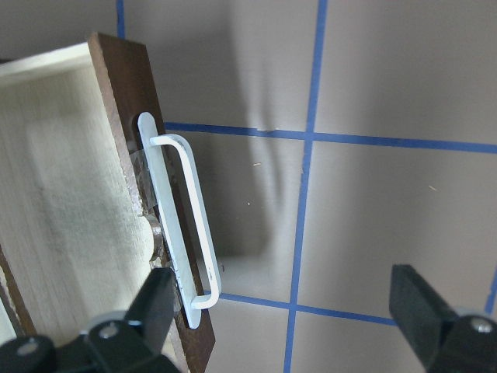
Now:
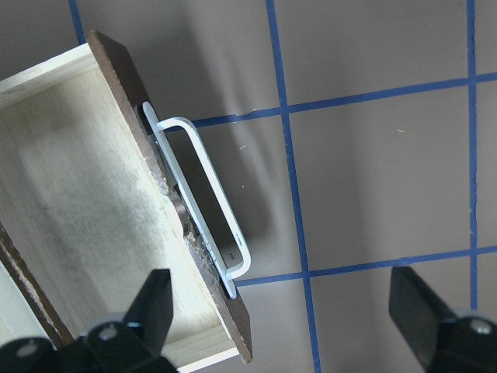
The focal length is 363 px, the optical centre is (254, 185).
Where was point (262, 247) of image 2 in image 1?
[255, 268]
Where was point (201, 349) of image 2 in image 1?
hidden
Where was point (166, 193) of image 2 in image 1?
[141, 215]
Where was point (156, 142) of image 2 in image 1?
[145, 158]
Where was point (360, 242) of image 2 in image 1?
[358, 291]
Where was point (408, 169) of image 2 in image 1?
[431, 230]
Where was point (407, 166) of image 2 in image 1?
[430, 227]
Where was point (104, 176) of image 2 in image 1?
[99, 172]
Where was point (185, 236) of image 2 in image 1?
[152, 261]
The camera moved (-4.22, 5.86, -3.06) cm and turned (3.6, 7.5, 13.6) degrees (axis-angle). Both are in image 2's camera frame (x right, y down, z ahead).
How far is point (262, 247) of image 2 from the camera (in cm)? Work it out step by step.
Same point in image 1: (255, 268)
Lens distortion: small
Without the rotation = (255, 268) rotated by (-3.6, -7.5, -13.6) degrees = (230, 296)
Disparity in y = 296 − 247 = 49 px
Pixels from centre = 296 − 185 = 111 px
Depth = (focal length × move down − pixels from centre × move ahead) ÷ disparity = (363 × 5.86 − 111 × (-3.06)) ÷ 49 = (2127.18 − (-339.66)) ÷ 49 = 2466.84 ÷ 49 = 50.3 cm
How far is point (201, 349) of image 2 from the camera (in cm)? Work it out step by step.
Same point in image 1: hidden, so can't triangulate
Depth by eye ≈ 38.3 cm
